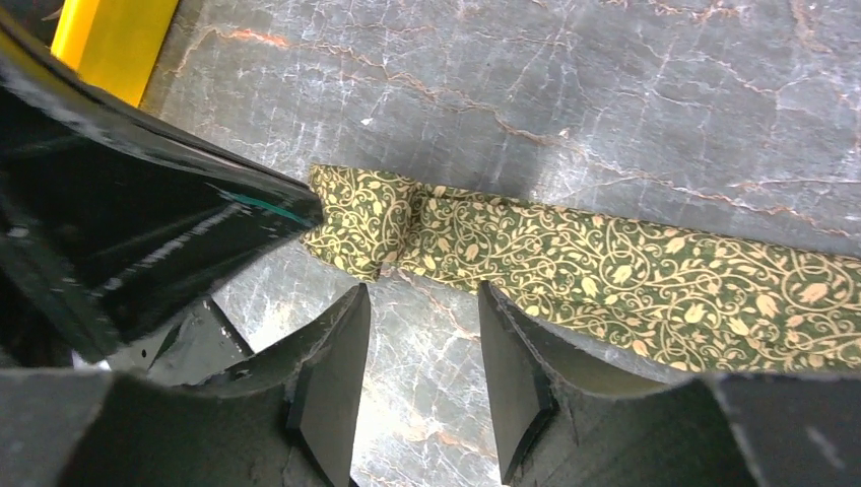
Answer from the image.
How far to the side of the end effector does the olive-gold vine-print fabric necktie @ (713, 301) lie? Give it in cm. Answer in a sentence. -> I'd say 10.4 cm right.
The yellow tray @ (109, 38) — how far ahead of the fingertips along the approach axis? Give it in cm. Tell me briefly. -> Estimated 20.6 cm.
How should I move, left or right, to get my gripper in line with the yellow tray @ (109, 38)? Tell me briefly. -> Left, that's it.
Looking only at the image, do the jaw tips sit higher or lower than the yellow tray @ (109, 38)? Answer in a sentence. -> The jaw tips are lower in the image.
